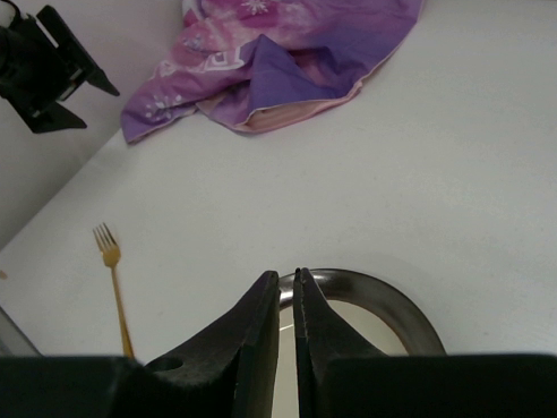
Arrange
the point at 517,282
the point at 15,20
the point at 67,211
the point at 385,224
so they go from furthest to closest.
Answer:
the point at 67,211 > the point at 15,20 > the point at 385,224 > the point at 517,282

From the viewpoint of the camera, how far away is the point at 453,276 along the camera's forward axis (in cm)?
37.4

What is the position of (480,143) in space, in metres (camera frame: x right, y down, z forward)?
(0.206, -0.067, 0.446)

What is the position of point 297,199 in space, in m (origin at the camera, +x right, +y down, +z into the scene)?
(0.021, -0.010, 0.499)

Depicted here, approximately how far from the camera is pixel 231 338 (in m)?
0.09

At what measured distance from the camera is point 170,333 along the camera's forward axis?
0.47m

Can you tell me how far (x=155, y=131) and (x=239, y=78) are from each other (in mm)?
168

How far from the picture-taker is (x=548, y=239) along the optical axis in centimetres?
36.5

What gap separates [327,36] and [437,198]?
31.3 cm

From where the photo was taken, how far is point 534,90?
1.521ft

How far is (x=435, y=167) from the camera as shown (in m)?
0.45

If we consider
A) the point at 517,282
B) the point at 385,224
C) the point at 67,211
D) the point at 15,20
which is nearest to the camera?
the point at 517,282

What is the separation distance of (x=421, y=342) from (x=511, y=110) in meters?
0.27

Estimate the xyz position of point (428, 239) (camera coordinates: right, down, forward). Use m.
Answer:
(0.139, 0.028, 0.408)

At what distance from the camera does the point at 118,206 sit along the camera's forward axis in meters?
0.63

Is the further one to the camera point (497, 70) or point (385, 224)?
point (497, 70)

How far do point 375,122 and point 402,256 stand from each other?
0.611 feet

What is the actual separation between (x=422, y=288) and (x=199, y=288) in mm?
236

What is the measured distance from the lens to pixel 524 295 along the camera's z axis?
34.2 centimetres

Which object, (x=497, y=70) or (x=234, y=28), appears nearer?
(x=497, y=70)

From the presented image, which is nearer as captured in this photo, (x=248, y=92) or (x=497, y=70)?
(x=497, y=70)

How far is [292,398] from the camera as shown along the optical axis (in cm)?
37.9

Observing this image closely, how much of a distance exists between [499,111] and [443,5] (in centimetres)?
24.0
